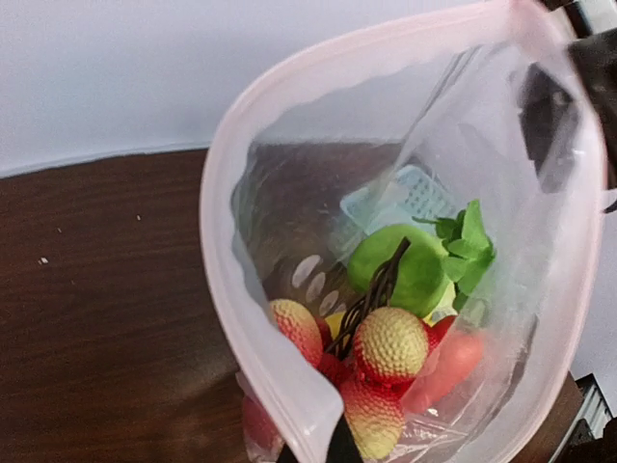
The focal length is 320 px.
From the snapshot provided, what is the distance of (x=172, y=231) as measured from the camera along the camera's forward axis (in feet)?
1.270

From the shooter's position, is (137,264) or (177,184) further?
(177,184)

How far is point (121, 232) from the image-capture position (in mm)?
359

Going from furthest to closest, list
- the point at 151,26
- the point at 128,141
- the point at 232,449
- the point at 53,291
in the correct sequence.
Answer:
the point at 128,141 → the point at 151,26 → the point at 53,291 → the point at 232,449

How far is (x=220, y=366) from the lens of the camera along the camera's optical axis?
307 mm

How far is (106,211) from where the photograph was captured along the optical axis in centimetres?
36.8

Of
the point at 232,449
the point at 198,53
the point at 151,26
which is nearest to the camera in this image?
the point at 232,449

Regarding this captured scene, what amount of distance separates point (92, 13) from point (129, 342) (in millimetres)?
406

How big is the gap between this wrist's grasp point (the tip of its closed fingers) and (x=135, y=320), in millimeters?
287

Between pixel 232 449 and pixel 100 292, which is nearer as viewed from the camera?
pixel 232 449

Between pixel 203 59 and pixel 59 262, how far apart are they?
0.344 m

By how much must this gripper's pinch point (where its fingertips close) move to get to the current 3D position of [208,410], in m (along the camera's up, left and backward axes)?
(-0.111, 0.106, -0.181)

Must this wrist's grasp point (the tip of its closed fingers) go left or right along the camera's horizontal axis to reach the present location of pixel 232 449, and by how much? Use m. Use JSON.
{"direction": "left", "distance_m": 0.081}

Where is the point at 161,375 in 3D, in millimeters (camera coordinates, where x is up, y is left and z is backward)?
(-133, 154, -278)

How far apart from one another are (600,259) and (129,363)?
74.3cm

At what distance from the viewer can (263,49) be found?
0.440m

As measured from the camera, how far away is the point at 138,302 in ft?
1.036

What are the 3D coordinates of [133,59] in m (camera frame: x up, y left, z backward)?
(0.254, 0.256, -0.354)

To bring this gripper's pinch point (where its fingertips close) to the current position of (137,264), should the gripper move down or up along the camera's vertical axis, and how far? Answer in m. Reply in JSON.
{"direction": "up", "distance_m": 0.026}

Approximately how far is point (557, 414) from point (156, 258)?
2.176ft

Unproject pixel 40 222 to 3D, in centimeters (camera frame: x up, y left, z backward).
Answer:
(2.5, 36.3, -31.8)

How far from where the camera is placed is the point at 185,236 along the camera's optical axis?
15.30 inches

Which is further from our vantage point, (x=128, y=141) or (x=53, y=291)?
(x=128, y=141)

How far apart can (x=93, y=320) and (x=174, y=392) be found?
0.385ft

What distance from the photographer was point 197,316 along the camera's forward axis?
0.331 meters

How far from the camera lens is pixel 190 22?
354 millimetres

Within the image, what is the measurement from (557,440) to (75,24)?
3.049ft
